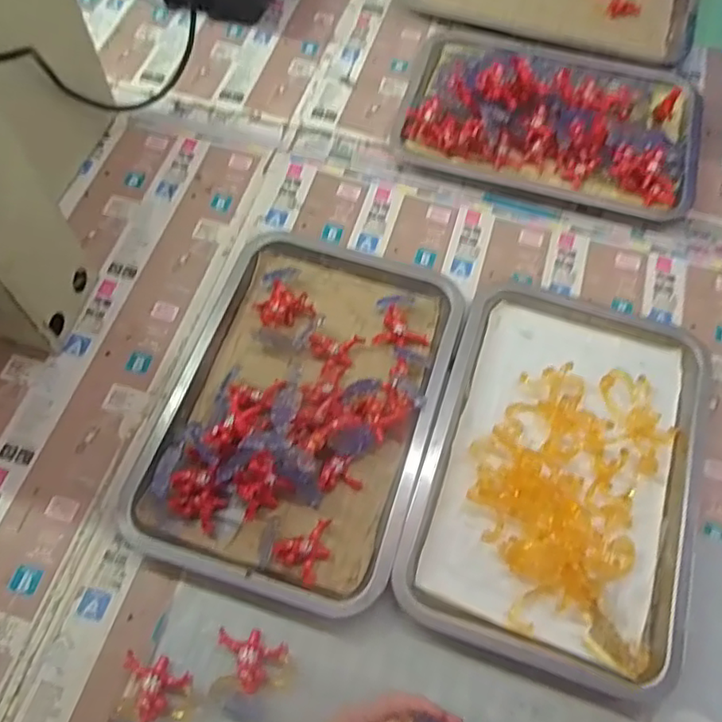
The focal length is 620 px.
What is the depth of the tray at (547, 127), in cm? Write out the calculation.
Endpoints: (404, 96), (699, 153)
True span ≈ 31.6 cm
Span in the image = √((699 - 404)² + (153 - 96)²) = 300 px
Depth = focal length · true span / span in the image = 620 · 31.6 / 300 = 65.3 cm
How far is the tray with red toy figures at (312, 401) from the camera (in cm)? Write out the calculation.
Endpoints: (334, 244), (234, 587)
True span ≈ 29.9 cm
Span in the image = √((334 - 234)² + (587 - 244)²) = 357 px
Depth = focal length · true span / span in the image = 620 · 29.9 / 357 = 51.9 cm
